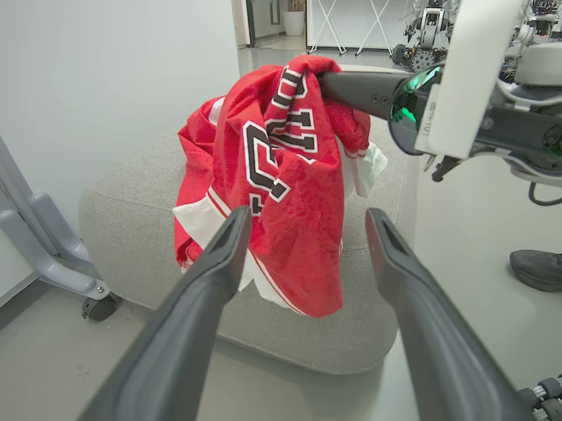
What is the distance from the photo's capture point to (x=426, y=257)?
2.461ft

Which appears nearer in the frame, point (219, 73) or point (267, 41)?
point (219, 73)

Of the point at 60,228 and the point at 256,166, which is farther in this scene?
the point at 60,228

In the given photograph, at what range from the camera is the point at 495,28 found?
112 millimetres

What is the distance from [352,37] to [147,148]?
162.59 inches

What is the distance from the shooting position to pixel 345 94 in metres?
0.197

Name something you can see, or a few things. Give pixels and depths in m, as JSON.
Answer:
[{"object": "hanging garment", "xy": [281, 176], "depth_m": 0.192}]

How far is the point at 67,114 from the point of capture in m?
0.712

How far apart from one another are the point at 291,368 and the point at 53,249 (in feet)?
2.123

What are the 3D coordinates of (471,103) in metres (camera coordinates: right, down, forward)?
(0.087, -0.050, 0.126)

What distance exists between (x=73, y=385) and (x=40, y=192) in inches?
17.28

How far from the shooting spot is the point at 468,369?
5.6 cm

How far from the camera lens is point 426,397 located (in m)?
0.062

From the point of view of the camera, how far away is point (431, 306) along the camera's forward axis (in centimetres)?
7.2

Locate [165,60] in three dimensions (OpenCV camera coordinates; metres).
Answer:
(-0.371, -0.487, 0.955)

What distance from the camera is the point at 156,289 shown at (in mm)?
487

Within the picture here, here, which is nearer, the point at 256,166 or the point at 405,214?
the point at 256,166

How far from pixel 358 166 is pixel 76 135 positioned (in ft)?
2.588
